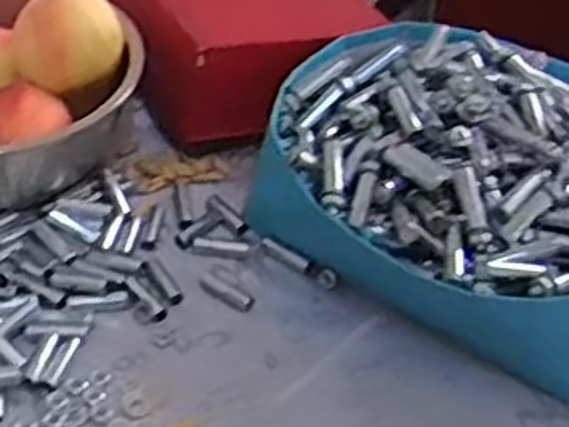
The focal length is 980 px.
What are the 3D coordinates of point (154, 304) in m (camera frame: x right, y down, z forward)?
(-0.086, 0.060, 0.642)

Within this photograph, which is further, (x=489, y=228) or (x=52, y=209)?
(x=52, y=209)

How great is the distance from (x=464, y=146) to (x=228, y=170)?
0.212 m

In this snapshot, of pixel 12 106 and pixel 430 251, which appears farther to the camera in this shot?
pixel 12 106

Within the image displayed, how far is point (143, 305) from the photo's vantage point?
0.640 metres

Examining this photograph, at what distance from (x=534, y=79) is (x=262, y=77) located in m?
0.193

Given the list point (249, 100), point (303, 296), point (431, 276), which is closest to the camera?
point (431, 276)

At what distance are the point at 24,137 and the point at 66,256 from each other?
0.092 meters

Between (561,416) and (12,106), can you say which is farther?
(12,106)

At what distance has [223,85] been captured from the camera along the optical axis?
725 mm

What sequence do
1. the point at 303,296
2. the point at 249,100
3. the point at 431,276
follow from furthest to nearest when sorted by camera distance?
the point at 249,100, the point at 303,296, the point at 431,276

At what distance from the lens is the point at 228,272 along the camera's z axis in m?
0.676

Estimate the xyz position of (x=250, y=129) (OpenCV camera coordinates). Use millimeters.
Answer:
(-26, -63, 737)

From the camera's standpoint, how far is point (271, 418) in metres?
0.584

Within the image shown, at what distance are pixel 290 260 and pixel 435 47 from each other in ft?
0.666

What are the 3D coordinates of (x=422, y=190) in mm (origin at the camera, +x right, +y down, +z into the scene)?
(85, -14, 609)

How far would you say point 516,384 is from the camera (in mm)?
613

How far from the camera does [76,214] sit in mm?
694

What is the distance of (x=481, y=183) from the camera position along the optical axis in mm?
606

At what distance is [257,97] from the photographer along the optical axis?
28.66 inches

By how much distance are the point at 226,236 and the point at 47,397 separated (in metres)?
0.185

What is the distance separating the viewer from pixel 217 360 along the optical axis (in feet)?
2.025

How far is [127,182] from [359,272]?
201 mm
